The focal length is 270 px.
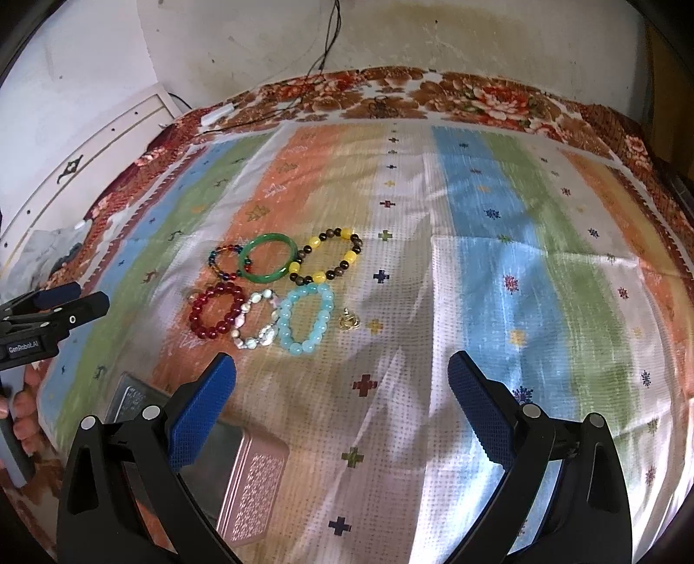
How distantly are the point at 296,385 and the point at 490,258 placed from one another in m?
0.231

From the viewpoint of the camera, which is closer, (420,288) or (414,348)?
(414,348)

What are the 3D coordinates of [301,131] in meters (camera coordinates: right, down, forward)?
(-0.108, -0.369, 0.563)

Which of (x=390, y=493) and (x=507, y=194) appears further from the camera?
(x=507, y=194)

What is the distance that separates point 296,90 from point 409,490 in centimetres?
105.3

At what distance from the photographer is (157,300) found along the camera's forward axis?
0.953ft

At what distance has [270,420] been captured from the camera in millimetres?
193

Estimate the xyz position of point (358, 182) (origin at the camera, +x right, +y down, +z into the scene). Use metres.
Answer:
(0.019, -0.152, 0.381)

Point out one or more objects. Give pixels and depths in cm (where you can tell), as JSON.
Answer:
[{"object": "red bead bracelet", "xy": [218, 286]}, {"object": "gold charm", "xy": [348, 322], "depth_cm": 24.3}, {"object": "green bangle", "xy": [271, 237]}, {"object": "open metal tin", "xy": [256, 491], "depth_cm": 12.3}]

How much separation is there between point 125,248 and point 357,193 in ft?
1.502

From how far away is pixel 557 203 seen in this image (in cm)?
31.4

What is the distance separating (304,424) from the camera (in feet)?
0.612

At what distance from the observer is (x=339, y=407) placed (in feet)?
0.628

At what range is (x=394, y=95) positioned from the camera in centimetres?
62.9

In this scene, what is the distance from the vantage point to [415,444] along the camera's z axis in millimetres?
159

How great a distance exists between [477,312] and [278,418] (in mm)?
199

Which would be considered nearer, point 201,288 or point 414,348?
point 414,348

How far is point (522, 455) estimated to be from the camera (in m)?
0.046
